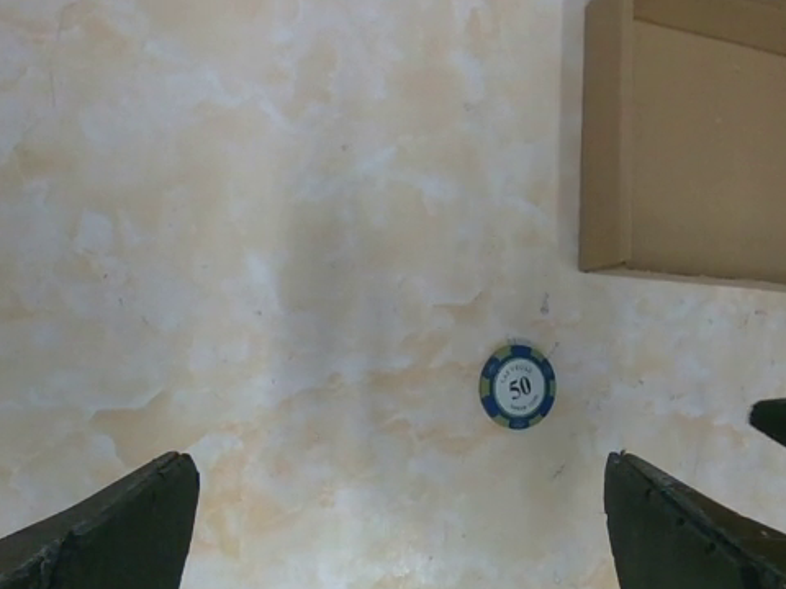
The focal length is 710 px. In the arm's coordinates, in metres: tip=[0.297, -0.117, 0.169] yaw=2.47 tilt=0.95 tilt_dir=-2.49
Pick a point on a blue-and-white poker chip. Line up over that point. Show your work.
Blue-and-white poker chip: pixel (518, 373)
Spot straight below the gripper: (276, 440)
Offset right in the picture ≈ 0.112 m
Offset up in the picture ≈ 0.031 m
Picture right, in the arm's axes = (cos(yaw), sin(yaw)) = (cos(2.47), sin(2.47)) = (-0.783, 0.622)
Picture up, in the arm's axes = (-sin(yaw), cos(yaw)) = (-0.622, -0.783)
Move = offset right * picture right + offset up * picture up = 0.112 * (-0.783, 0.622) + 0.031 * (-0.622, -0.783) = (-0.107, 0.045) m
New position = tip + move = (0.297, -0.117) + (-0.107, 0.045) = (0.190, -0.072) m
Distance to move = sqrt((-0.107)^2 + 0.045^2) = 0.116 m
Lined up already (within 0.02 m)? 0.116 >= 0.02, so no
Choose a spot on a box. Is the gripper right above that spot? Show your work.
Box: pixel (755, 85)
Spot straight below the gripper: (276, 440)
Offset right in the picture ≈ 0.256 m
Offset up in the picture ≈ 0.191 m
Picture right, in the arm's axes = (cos(yaw), sin(yaw)) = (cos(2.47), sin(2.47)) = (-0.783, 0.622)
Picture up, in the arm's axes = (-sin(yaw), cos(yaw)) = (-0.622, -0.783)
Move = offset right * picture right + offset up * picture up = 0.256 * (-0.783, 0.622) + 0.191 * (-0.622, -0.783) = (-0.319, 0.010) m
New position = tip + move = (0.297, -0.117) + (-0.319, 0.010) = (-0.022, -0.107) m
Distance to move = sqrt((-0.319)^2 + 0.010^2) = 0.319 m
Lined up (within 0.02 m)? 0.319 >= 0.02, so no
